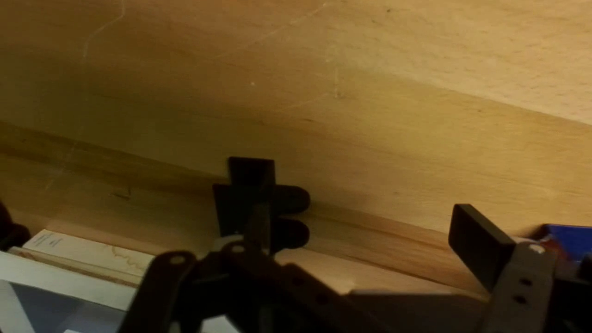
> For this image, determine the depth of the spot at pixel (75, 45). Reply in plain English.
It's roughly 7.9 inches from the lens.
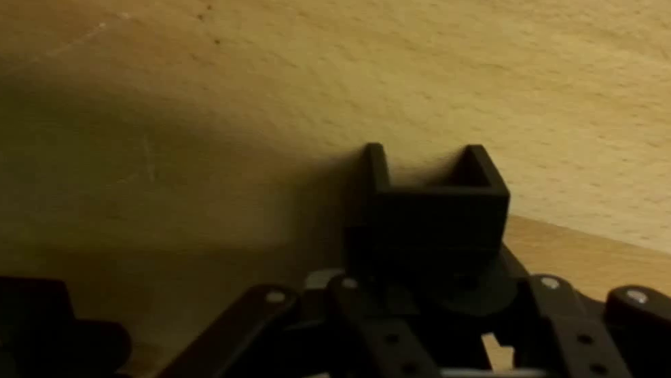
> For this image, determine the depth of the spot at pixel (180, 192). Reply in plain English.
It's roughly 6.5 inches from the lens.
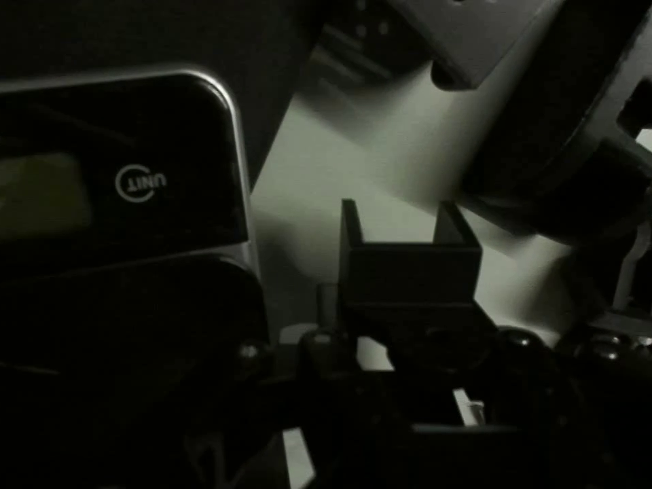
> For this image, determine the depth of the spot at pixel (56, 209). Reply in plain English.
It's roughly 5.3 inches from the lens.
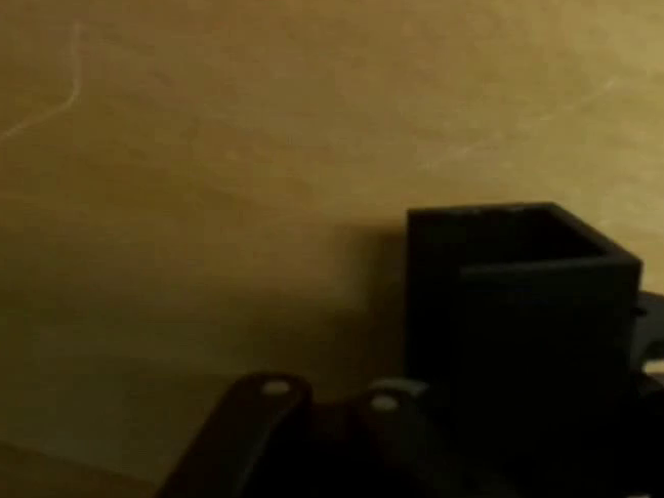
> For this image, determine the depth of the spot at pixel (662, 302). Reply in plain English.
It's roughly 6.0 inches from the lens.
